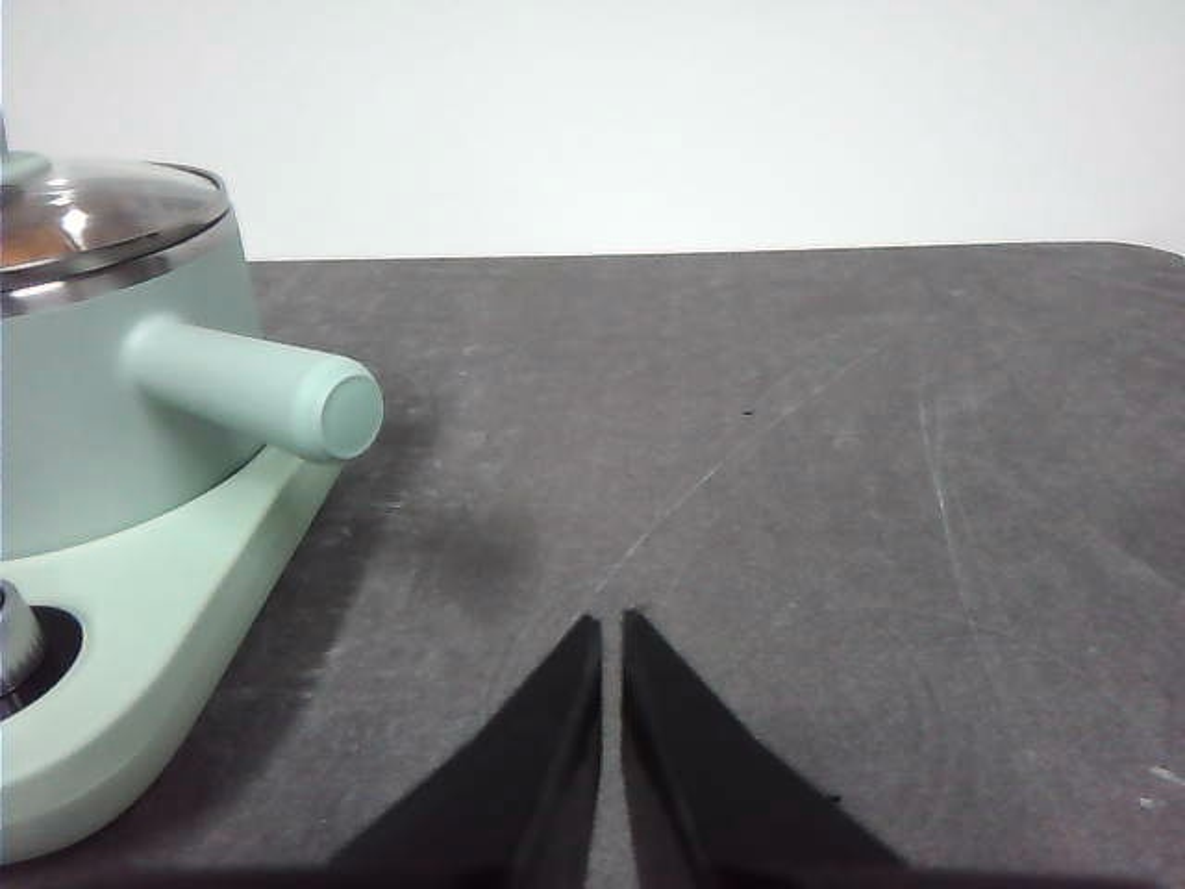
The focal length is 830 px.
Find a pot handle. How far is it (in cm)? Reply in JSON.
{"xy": [258, 389], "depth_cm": 23.9}
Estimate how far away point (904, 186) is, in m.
0.692
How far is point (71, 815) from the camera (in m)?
0.213
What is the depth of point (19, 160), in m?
0.289
